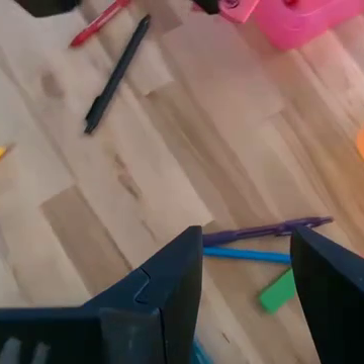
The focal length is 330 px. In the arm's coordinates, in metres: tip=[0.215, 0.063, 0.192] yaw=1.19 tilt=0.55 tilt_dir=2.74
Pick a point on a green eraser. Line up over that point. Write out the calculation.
Green eraser: at (275, 291)
Going straight down, the gripper lands at: (227, 242)
Gap right in the image ≈ 0.044 m
Gap up in the image ≈ -0.045 m
Image right, in the arm's axes = (cos(yaw), sin(yaw)) = (cos(1.19), sin(1.19)) = (0.372, 0.928)
Image up, in the arm's axes = (-sin(yaw), cos(yaw)) = (-0.928, 0.372)
Move = gap right × image right + gap up × image up = 0.044 × (0.372, 0.928) + (-0.045) × (-0.928, 0.372) = (0.058, 0.024) m
New position = tip + move = (0.215, 0.063) + (0.058, 0.024) = (0.273, 0.087) m
Distance to move = √(0.058² + 0.024²) = 0.063 m
Lined up already (within 0.02 m)? 0.063 ≥ 0.02, so no
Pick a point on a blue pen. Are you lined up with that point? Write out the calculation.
Blue pen: at (243, 256)
Going straight down, the gripper lands at: (227, 242)
Gap right in the image ≈ 0.014 m
Gap up in the image ≈ -0.013 m
Image right, in the arm's axes = (cos(yaw), sin(yaw)) = (cos(1.19), sin(1.19)) = (0.372, 0.928)
Image up, in the arm's axes = (-sin(yaw), cos(yaw)) = (-0.928, 0.372)
Move = gap right × image right + gap up × image up = 0.014 × (0.372, 0.928) + (-0.013) × (-0.928, 0.372) = (0.017, 0.008) m
New position = tip + move = (0.215, 0.063) + (0.017, 0.008) = (0.232, 0.071) m
Distance to move = √(0.017² + 0.008²) = 0.019 m
Lined up (within 0.02 m)? 0.019 < 0.02, so yes
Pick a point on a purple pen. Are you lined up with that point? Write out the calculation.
Purple pen: at (264, 232)
Going straight down, the gripper lands at: (227, 242)
Gap right in the image ≈ 0.035 m
Gap up in the image ≈ 0.010 m
Image right, in the arm's axes = (cos(yaw), sin(yaw)) = (cos(1.19), sin(1.19)) = (0.372, 0.928)
Image up, in the arm's axes = (-sin(yaw), cos(yaw)) = (-0.928, 0.372)
Move = gap right × image right + gap up × image up = 0.035 × (0.372, 0.928) + 0.010 × (-0.928, 0.372) = (0.004, 0.036) m
New position = tip + move = (0.215, 0.063) + (0.004, 0.036) = (0.219, 0.099) m
Distance to move = √(0.004² + 0.036²) = 0.036 m
Lined up (within 0.02 m)? 0.036 ≥ 0.02, so no
